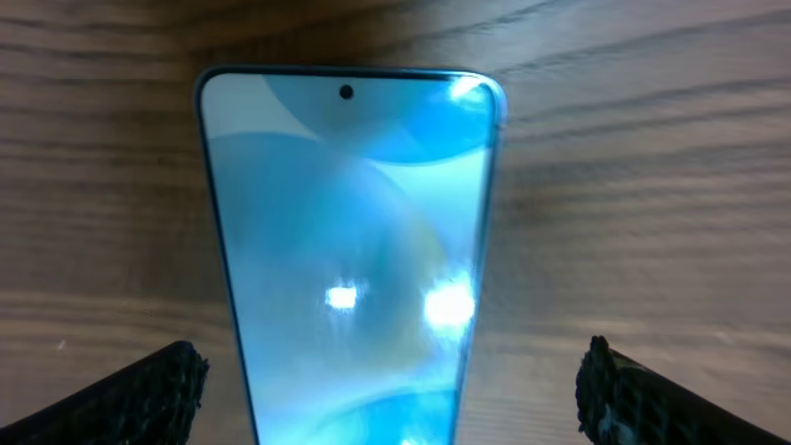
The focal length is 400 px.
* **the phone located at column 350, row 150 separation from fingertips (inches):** 2.2
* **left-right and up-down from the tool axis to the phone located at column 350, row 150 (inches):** left: 0.4, up: 1.7
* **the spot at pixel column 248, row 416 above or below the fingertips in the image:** below
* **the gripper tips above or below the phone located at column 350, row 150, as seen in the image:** below
